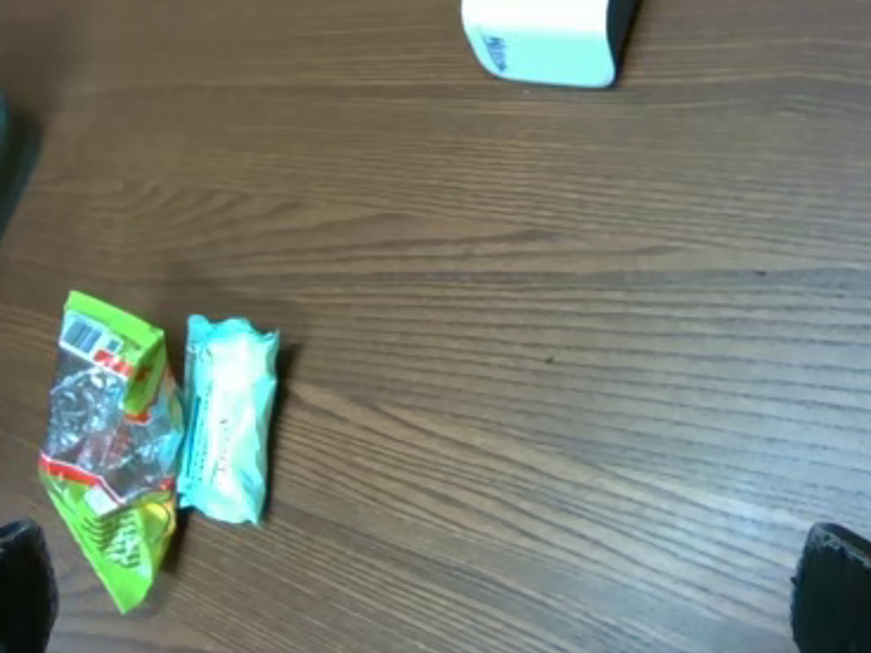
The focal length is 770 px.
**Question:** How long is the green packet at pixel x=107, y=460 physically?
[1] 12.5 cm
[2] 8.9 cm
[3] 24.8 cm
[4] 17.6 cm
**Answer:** [4] 17.6 cm

